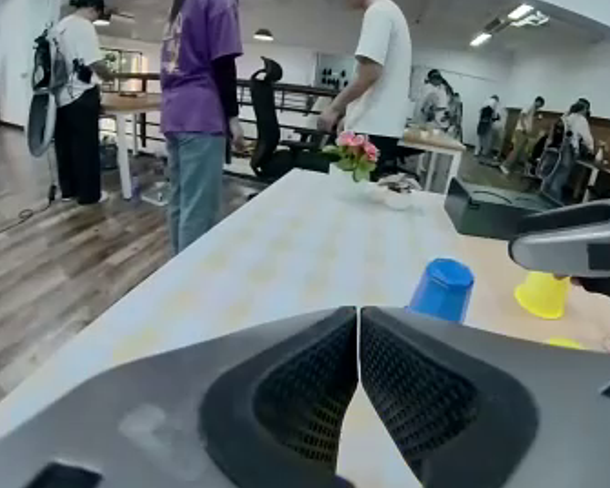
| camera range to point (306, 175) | 69.8 cm |
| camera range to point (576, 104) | 208.9 cm |
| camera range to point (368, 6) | 92.1 cm |
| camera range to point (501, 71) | 355.6 cm |
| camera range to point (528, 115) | 316.7 cm |
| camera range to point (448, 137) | 187.0 cm |
